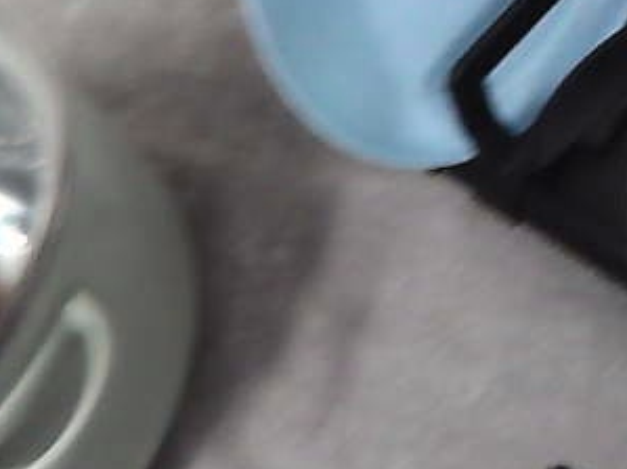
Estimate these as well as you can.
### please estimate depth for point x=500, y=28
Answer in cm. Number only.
36.8

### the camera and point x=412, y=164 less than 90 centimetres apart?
Yes.

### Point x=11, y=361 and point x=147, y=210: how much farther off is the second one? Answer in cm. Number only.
8.2

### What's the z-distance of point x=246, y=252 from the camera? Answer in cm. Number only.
45.0

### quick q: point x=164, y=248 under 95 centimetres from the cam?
Yes.

